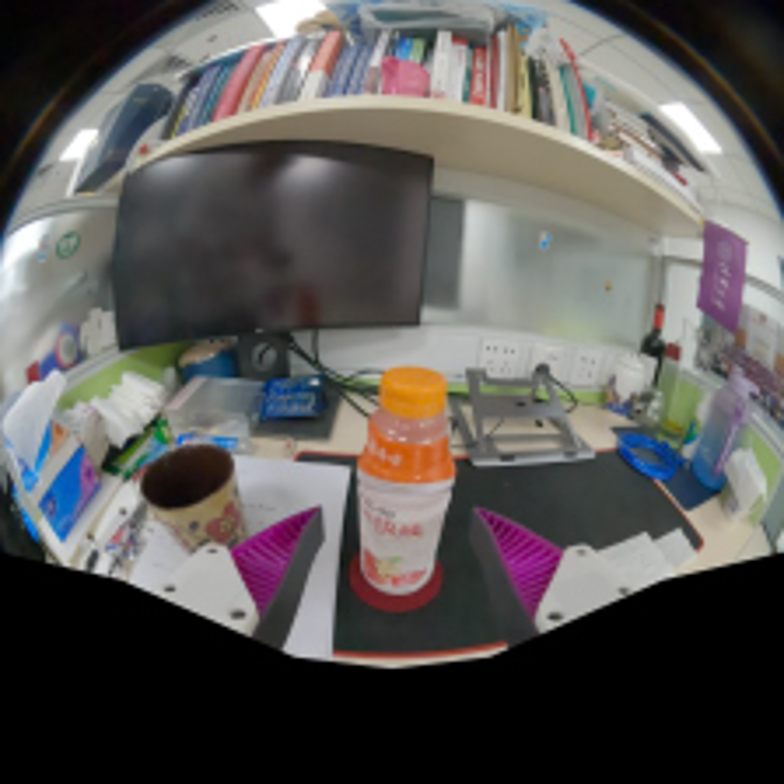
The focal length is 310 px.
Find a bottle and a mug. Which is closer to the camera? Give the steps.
Bottle: pixel (407, 467), depth ≈ 16.1 cm
Mug: pixel (190, 491), depth ≈ 23.7 cm
Depths: 16.1 < 23.7
Closer to the camera: bottle
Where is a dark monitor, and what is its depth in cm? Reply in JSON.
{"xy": [271, 236], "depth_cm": 40.1}
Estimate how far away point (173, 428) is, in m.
0.40
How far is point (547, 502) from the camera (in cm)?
34.4
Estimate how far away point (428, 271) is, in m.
0.58
